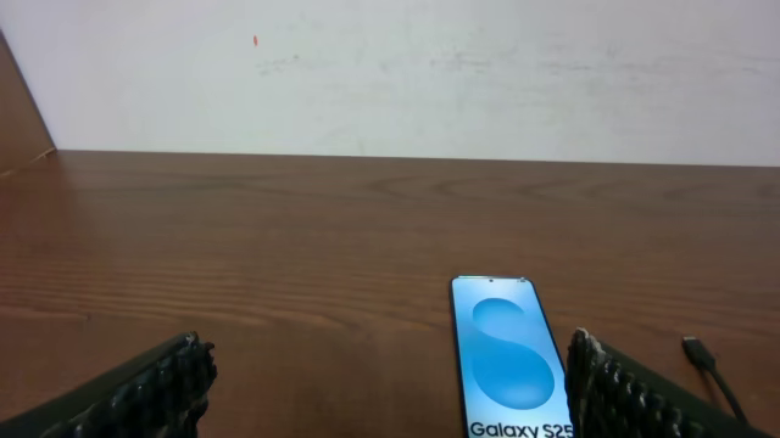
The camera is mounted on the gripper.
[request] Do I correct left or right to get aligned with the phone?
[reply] Right.
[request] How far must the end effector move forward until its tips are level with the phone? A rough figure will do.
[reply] 14 cm.
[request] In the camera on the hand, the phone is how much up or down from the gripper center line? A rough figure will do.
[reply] 14 cm down.
